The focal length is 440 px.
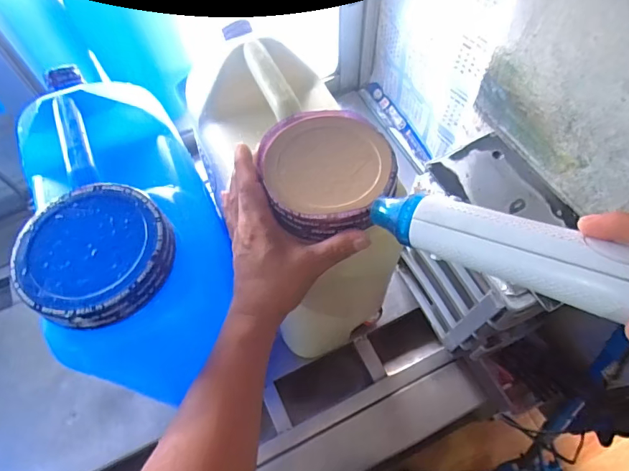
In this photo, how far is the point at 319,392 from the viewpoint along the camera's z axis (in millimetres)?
767

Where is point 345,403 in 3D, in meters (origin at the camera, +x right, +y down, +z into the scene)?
(0.050, 0.271, 0.706)

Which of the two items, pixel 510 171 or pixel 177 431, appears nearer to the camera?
pixel 177 431

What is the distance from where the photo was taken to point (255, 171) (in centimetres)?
38.0

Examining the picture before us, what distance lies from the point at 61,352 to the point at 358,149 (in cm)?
32.1

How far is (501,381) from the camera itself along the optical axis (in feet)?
2.316

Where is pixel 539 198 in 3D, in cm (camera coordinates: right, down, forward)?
(29.1, -4.8, 56.7)

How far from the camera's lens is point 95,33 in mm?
799

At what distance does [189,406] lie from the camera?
33.0 cm

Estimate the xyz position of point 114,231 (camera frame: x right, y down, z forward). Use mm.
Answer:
(-161, -3, 353)

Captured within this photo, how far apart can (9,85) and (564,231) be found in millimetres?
746

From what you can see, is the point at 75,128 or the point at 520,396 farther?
the point at 520,396

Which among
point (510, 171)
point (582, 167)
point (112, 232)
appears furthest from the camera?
point (510, 171)

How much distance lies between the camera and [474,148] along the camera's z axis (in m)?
0.610

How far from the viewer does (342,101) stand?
1.002m

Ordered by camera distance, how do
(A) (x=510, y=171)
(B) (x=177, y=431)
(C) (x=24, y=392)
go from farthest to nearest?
1. (C) (x=24, y=392)
2. (A) (x=510, y=171)
3. (B) (x=177, y=431)

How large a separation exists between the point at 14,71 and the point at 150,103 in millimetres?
284

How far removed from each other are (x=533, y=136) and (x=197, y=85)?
436 millimetres

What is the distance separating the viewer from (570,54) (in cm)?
47.0

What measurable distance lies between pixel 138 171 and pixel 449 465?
1149 mm

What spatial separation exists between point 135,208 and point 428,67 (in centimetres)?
59.5

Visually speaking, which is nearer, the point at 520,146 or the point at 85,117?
the point at 85,117

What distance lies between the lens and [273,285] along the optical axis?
1.195ft
